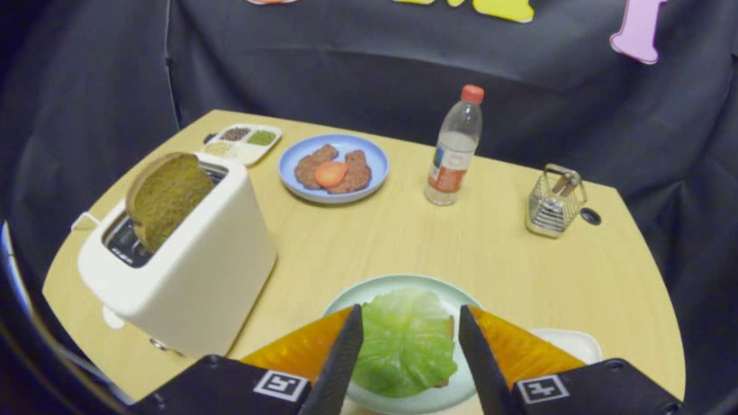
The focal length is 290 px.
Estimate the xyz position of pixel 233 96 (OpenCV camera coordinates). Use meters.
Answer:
(-0.426, -0.362, 0.745)

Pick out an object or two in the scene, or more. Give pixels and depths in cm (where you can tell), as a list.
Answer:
- pale green plate (412, 400): 23.6 cm
- capped plastic bottle (454, 147): 41.1 cm
- white tray (571, 343): 27.0 cm
- leafy greens (405, 346)
- wooden table (466, 242): 43.3 cm
- small wire holder (554, 202)

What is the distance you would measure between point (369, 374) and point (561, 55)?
0.811 m

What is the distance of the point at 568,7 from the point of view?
0.396m

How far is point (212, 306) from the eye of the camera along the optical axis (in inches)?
9.31

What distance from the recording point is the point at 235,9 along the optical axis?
0.542 meters

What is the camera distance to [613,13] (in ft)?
1.126

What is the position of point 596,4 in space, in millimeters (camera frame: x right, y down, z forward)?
(521, -563, 350)

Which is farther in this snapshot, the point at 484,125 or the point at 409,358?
the point at 484,125

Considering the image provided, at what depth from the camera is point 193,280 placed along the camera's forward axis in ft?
0.680

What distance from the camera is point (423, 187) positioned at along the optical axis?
0.537 m

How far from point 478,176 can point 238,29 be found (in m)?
0.779

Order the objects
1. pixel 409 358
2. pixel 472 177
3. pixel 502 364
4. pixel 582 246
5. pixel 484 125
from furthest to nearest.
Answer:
pixel 484 125 > pixel 472 177 > pixel 582 246 > pixel 409 358 > pixel 502 364

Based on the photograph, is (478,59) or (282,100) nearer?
(478,59)

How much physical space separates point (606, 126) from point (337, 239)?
0.788 meters

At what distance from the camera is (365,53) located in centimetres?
62.9

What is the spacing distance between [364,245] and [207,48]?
0.790 metres

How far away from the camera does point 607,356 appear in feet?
0.792
